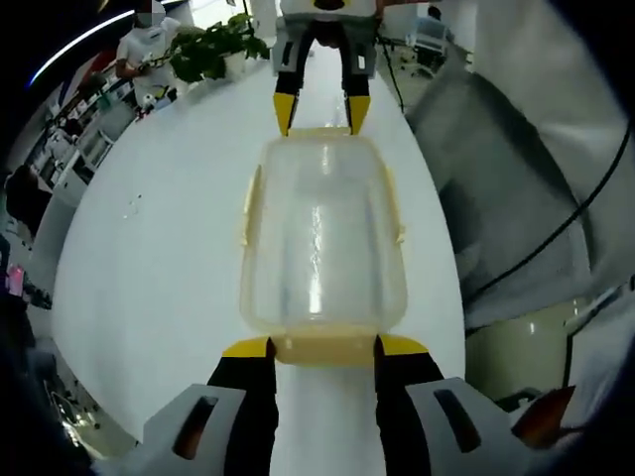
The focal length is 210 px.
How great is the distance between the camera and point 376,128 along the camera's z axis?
364 mm

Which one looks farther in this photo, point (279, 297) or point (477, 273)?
point (477, 273)

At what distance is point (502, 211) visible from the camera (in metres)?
0.199

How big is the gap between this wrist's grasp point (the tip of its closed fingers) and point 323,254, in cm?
8.2

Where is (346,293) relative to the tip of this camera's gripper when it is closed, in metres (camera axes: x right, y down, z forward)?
(0.024, -0.002, 0.059)

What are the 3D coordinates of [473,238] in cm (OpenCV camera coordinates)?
(21.7, 0.0, 24.7)

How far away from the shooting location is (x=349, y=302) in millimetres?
180

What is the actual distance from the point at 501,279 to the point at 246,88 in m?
0.767

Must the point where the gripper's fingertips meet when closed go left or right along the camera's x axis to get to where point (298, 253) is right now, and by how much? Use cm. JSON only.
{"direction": "left", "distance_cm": 2.1}

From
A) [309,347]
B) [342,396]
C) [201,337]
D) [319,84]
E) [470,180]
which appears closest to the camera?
[309,347]

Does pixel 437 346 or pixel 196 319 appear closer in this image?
pixel 437 346

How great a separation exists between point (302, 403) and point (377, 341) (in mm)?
158

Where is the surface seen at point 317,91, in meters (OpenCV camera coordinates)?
(-0.013, -0.383, 0.452)

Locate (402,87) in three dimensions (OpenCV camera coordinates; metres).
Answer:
(0.963, -1.831, 1.935)

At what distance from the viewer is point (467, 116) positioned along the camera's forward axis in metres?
0.246

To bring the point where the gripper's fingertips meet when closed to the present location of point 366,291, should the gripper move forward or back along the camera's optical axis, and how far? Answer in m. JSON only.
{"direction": "forward", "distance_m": 0.061}

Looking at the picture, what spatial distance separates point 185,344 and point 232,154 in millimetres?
335

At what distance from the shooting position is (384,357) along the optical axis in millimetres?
80

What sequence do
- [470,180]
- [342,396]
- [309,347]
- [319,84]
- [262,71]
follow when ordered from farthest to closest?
1. [262,71]
2. [319,84]
3. [470,180]
4. [342,396]
5. [309,347]

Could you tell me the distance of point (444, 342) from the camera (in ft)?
0.648

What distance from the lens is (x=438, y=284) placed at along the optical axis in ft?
0.755

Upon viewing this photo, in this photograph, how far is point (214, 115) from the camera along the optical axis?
0.444m

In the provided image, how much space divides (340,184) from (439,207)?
6.52 inches

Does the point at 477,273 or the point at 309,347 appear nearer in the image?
the point at 309,347

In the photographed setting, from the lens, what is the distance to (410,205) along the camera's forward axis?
0.281m

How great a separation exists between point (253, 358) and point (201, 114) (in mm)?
650

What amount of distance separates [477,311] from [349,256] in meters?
0.190
